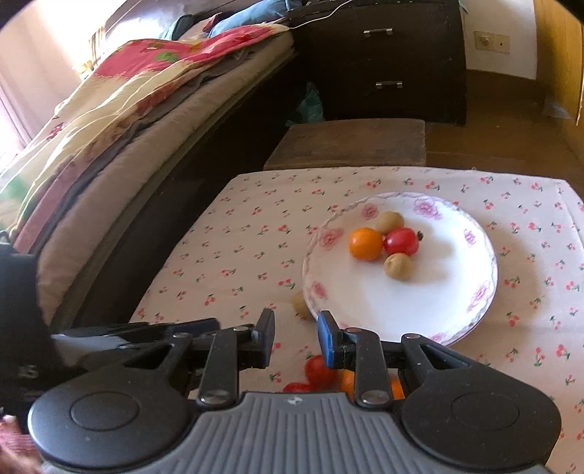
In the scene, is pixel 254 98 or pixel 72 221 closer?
pixel 72 221

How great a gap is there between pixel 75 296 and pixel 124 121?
0.28 meters

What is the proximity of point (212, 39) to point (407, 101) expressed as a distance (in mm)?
672

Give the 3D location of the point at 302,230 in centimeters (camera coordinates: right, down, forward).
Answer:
(1.0, -2.9, 34.3)

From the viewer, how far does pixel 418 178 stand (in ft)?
1.07

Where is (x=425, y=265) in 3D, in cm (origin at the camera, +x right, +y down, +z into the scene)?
(13.0, 1.2, 24.8)

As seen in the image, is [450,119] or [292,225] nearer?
[292,225]

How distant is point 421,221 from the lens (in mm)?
274

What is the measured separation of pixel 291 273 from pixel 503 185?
303mm

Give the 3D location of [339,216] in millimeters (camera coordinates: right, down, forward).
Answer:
(48, -41, 292)

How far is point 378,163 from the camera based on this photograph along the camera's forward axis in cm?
37.9

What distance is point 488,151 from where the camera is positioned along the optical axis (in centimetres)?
66.2

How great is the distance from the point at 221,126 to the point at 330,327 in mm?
509

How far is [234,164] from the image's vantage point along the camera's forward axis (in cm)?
54.7

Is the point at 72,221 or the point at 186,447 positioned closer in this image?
the point at 186,447

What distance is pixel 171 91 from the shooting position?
15.76 inches

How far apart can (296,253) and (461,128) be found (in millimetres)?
858

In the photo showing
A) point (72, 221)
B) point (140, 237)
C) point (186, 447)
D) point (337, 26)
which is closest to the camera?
point (186, 447)

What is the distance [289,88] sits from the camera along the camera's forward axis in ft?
2.36

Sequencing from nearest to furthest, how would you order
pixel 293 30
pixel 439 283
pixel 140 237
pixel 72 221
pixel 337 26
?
pixel 439 283 → pixel 72 221 → pixel 140 237 → pixel 337 26 → pixel 293 30

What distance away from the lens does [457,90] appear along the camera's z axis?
2.180ft

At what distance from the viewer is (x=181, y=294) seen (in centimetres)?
32.2

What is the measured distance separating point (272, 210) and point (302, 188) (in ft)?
0.19
